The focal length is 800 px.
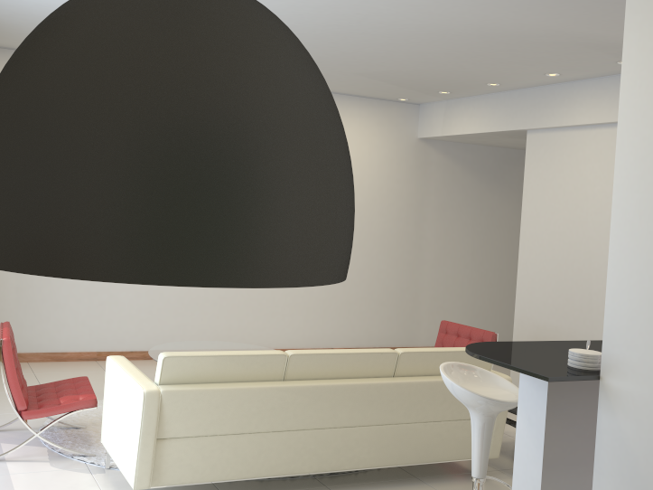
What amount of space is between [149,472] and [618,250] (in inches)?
110

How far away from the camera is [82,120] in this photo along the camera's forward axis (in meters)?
0.96

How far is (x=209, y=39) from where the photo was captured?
102 cm

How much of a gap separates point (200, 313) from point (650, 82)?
664 centimetres

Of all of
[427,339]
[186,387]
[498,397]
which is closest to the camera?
[498,397]

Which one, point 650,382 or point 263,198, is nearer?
point 263,198

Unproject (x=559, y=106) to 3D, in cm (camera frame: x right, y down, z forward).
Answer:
(231, -138, 799)

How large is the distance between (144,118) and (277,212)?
0.67ft

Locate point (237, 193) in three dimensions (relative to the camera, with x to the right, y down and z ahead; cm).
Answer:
(-11, -6, 98)

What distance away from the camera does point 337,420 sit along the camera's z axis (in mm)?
5025

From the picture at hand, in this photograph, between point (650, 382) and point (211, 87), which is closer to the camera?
point (211, 87)

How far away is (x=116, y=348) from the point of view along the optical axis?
8621 millimetres

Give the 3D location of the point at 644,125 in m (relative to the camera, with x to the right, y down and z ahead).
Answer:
(1.23, -0.46, 3.13)

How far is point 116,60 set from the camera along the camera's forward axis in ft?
3.22

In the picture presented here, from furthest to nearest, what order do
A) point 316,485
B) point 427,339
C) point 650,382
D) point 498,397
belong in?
1. point 427,339
2. point 316,485
3. point 498,397
4. point 650,382

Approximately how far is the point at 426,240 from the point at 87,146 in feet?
31.3

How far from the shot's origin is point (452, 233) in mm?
10543

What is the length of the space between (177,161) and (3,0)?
565cm

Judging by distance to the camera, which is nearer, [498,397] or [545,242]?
[498,397]

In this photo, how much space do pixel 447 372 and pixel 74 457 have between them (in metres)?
2.67

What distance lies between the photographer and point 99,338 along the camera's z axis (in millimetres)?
8526

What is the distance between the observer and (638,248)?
3142 millimetres

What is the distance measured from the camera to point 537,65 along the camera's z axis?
23.5ft
